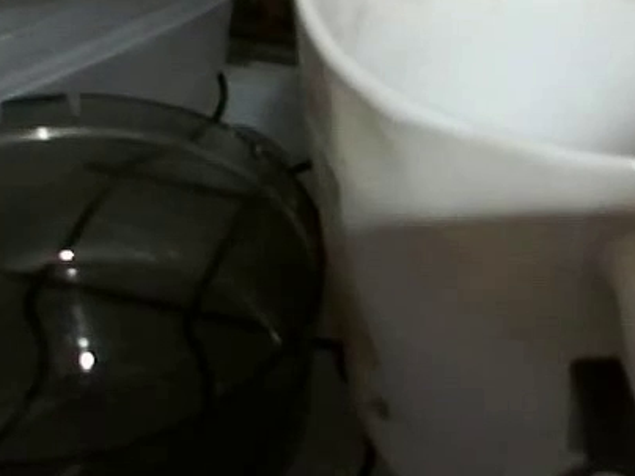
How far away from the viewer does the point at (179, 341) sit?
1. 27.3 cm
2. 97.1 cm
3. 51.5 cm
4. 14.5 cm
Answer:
1.
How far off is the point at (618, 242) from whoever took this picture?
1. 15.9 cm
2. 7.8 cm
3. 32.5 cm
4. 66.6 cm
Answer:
1.
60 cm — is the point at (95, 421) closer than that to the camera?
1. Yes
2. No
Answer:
1.
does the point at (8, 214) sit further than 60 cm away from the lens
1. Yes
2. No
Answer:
2.
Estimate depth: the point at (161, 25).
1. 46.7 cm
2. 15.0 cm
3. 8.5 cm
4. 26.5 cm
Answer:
4.
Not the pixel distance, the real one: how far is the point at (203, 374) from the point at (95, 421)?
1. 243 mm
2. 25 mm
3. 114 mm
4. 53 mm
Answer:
2.
